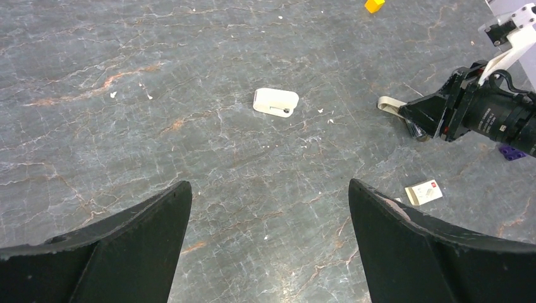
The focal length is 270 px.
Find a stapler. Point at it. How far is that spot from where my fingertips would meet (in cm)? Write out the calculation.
Where the fingertips would meet: pixel (268, 186), depth: about 14.9 cm
Stapler: pixel (275, 101), depth: about 41.0 cm
Forward = object depth - fingertip depth = 41.0 - 14.9 = 26.1 cm
Right of the fingertips: about 0.7 cm
Down from the fingertips: about -9.4 cm
Distance = sqrt(forward^2 + right^2 + down^2) = sqrt(26.1^2 + 0.7^2 + (-9.4)^2) = 27.7 cm
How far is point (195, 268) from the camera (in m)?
0.330
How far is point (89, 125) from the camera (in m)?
0.354
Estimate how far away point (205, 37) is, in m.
0.451
